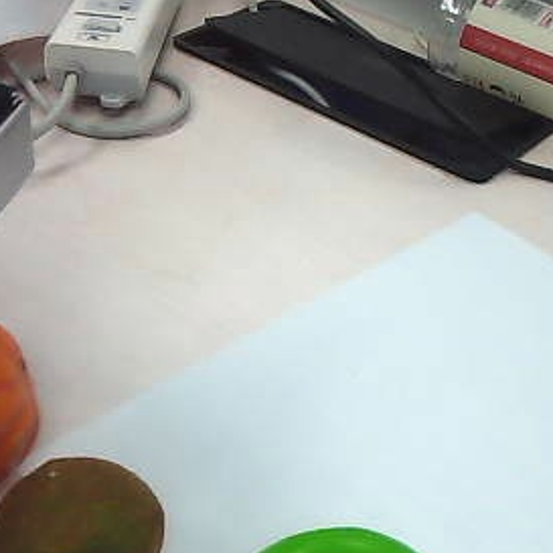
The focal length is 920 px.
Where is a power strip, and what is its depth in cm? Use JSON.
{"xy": [110, 35], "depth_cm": 56.5}
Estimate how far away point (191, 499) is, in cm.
37.5
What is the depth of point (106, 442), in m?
0.394
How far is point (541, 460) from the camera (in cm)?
40.3
